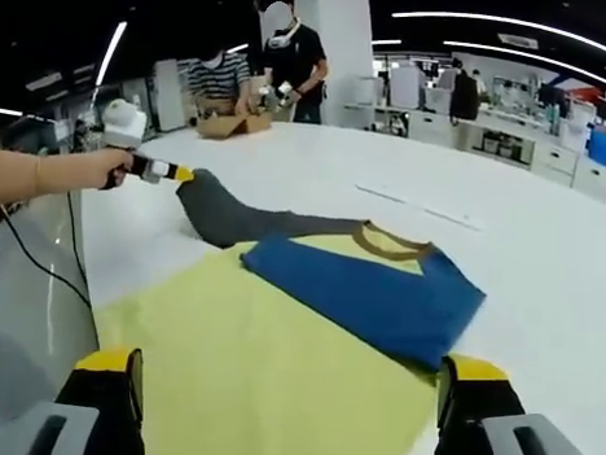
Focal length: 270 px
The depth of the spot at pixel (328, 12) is 91.1 in.
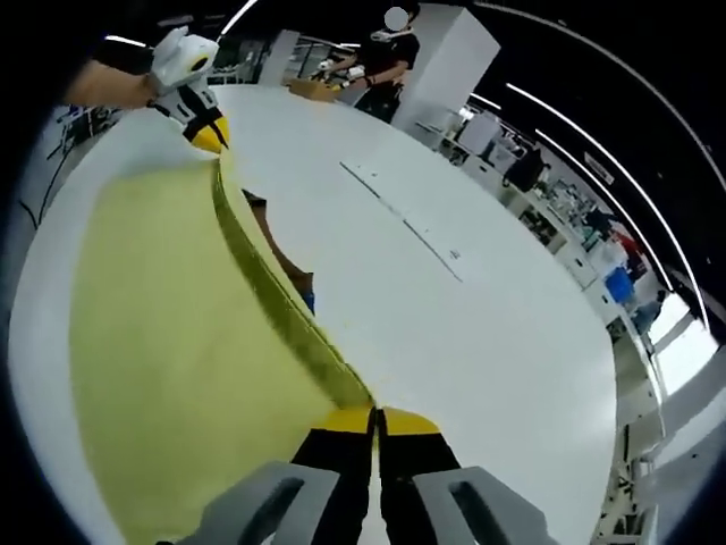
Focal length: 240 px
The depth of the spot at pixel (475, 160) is 68.4 in.
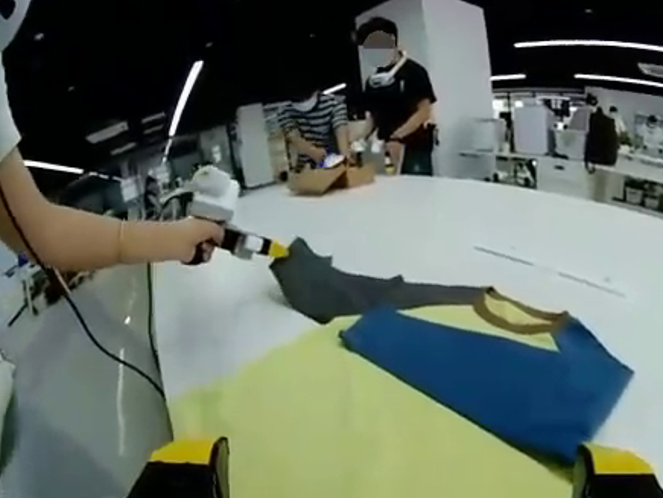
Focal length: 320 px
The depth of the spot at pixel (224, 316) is 20.2 in.
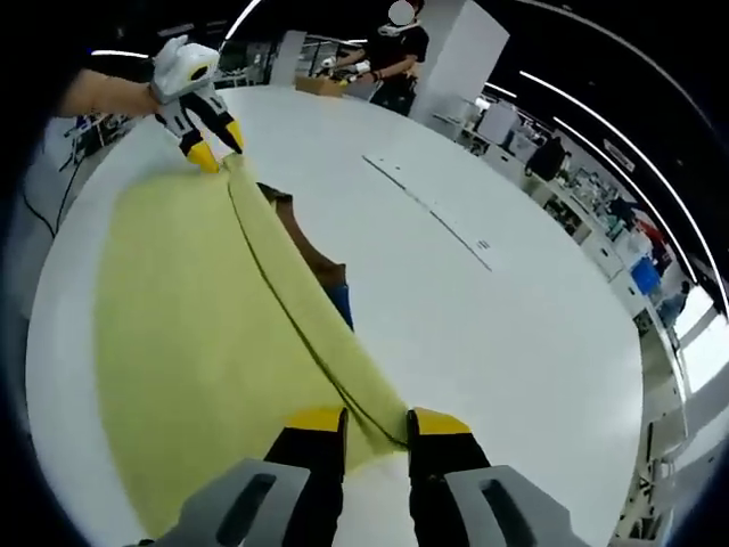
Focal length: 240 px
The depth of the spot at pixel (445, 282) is 8.7 in.
